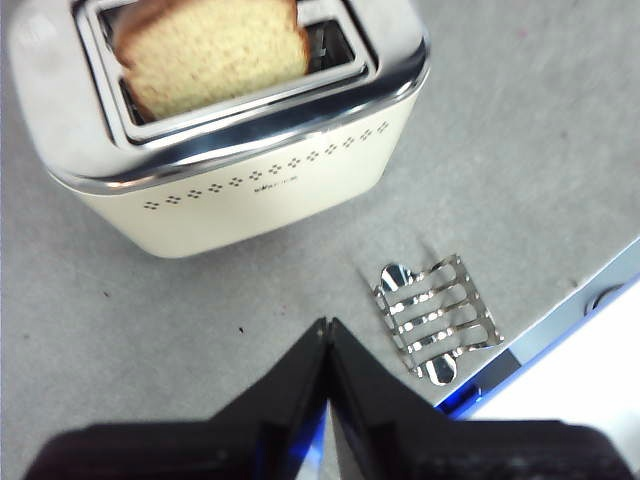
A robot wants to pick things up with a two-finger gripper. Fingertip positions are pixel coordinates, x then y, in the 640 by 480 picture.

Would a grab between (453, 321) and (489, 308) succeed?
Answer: Yes

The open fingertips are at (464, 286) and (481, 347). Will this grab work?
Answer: No

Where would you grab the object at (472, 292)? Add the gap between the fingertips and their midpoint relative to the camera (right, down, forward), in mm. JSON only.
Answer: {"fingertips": [[437, 314], [491, 291]], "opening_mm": 55, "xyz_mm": [121, 55, 403]}

